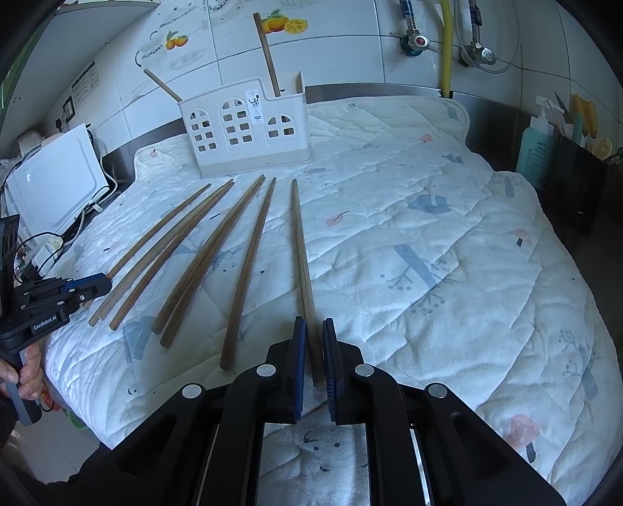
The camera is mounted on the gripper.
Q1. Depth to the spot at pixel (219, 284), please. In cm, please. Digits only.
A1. 17.0

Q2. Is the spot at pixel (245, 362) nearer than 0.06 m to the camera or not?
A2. no

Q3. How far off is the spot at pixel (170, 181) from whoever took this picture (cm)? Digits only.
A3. 38.8

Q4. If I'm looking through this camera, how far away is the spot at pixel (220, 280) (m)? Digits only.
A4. 0.172

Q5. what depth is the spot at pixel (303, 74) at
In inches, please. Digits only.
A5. 14.2

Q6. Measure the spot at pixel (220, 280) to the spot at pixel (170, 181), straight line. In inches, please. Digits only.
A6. 13.5

